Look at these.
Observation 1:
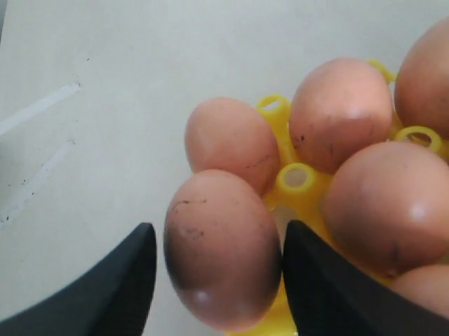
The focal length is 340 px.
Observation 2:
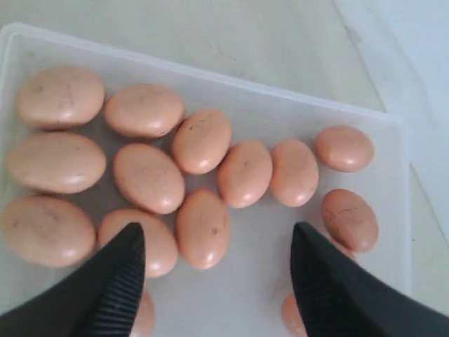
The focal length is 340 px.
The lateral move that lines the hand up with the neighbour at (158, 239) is 4 cm to the left.
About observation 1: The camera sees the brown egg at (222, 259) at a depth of 10 cm.
